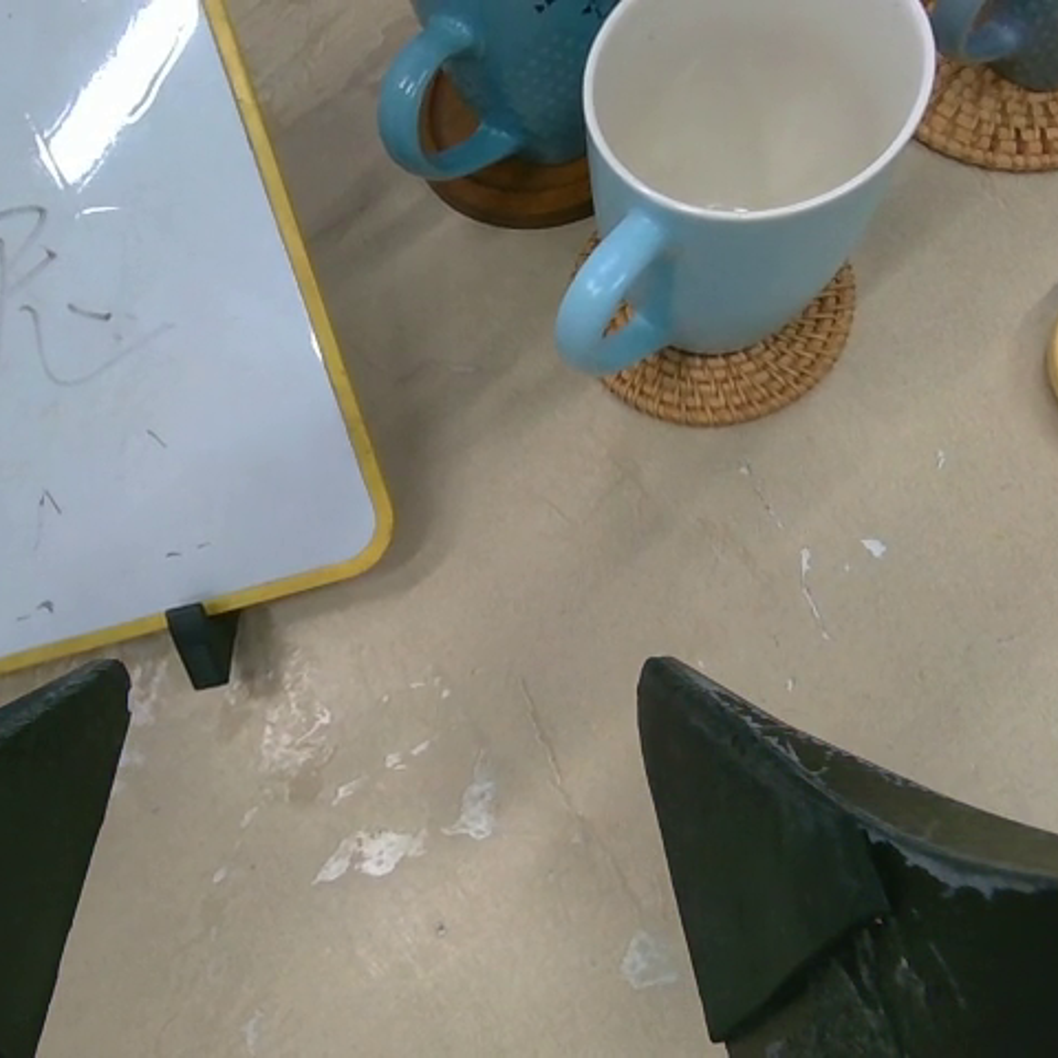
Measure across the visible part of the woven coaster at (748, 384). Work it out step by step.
True span ≈ 7.7 cm
Opposite edges: (647, 414), (851, 318)
Span in pixels = √((851 − 647)² + (414 − 318)²) = 225 px
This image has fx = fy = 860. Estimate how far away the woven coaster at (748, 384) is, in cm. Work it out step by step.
Distance from the camera = focal length × true span ÷ span in pixels = 860 × 7.7 ÷ 225 = 29.4 cm
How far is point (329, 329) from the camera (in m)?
0.272
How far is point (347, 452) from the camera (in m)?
0.283
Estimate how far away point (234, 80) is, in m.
0.251
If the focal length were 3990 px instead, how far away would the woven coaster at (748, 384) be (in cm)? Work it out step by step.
Distance from the camera = focal length × true span ÷ span in pixels = 3990 × 7.7 ÷ 225 = 136.5 cm
